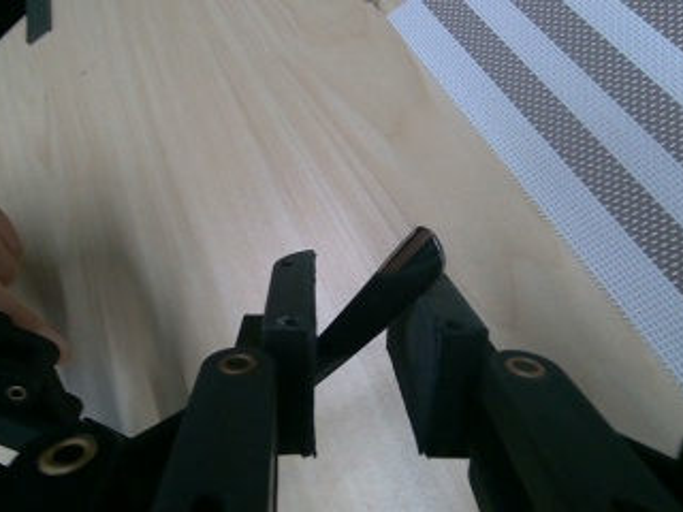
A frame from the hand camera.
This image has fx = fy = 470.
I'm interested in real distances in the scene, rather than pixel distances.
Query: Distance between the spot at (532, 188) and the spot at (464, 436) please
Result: Around 10.0 centimeters, point to point.
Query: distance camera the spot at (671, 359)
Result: 12.9 centimeters from the camera.
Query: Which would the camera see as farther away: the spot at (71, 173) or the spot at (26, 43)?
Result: The spot at (26, 43) lies farther out.
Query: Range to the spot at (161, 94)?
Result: The depth is 23.6 centimeters.
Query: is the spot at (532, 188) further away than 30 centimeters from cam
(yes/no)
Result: No.
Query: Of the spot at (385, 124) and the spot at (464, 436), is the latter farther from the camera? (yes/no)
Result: No.
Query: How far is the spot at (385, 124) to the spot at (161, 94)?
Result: Roughly 12.8 centimeters in a straight line.
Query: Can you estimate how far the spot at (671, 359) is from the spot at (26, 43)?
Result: 39.3 centimeters
